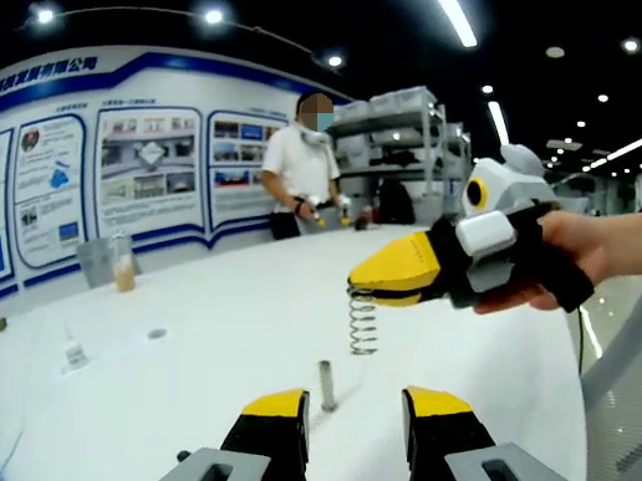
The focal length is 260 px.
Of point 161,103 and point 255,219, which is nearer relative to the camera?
point 161,103

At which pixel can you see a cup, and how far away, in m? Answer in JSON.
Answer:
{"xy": [126, 266], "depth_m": 0.636}

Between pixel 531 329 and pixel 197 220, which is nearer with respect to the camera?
pixel 531 329

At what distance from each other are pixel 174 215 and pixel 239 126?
1035 mm

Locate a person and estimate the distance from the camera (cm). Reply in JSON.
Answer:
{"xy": [300, 167], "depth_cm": 161.5}

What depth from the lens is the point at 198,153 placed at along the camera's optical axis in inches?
80.45

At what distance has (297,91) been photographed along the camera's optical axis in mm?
2771

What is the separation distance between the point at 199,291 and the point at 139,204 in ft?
5.315

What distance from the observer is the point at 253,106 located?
2372mm

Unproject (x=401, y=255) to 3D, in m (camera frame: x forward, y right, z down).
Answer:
(0.135, 0.042, 0.008)

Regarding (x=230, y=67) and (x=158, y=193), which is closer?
(x=158, y=193)

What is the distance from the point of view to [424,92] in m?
2.044

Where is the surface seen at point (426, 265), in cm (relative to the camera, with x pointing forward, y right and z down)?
(12.8, 5.4, 1.2)

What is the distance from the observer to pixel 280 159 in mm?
1563

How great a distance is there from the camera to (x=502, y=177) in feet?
0.523

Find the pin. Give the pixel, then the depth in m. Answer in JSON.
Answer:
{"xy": [327, 385], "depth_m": 0.216}

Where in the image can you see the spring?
(362,320)

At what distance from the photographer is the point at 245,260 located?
3.163ft

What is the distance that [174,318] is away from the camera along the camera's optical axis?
455 mm

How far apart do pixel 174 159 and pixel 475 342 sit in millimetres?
2297

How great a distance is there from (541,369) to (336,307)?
36.5 cm
